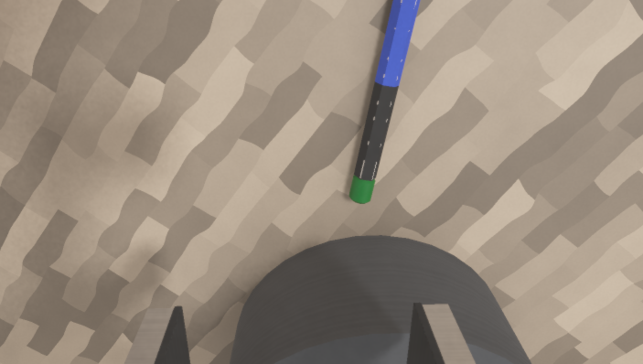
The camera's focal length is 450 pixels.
<question>Guess how far the pencil at (389, 72) is from the lens.</question>
<answer>13.3 centimetres</answer>
<question>Guess how far point (591, 203) is from the lens.</question>
<answer>16.2 centimetres</answer>
<question>Guess how far point (117, 278) is from the lens.</question>
<answer>17.2 centimetres</answer>
<question>Guess how far point (233, 188) is from the lens.</question>
<answer>15.6 centimetres</answer>
<question>Guess how far point (351, 348) is from the lens.</question>
<answer>12.4 centimetres</answer>
<question>Guess how far point (532, 307) is from the lens.</question>
<answer>18.1 centimetres</answer>
<question>How far from the camera would you say point (487, 4) is?</question>
<answer>13.2 centimetres</answer>
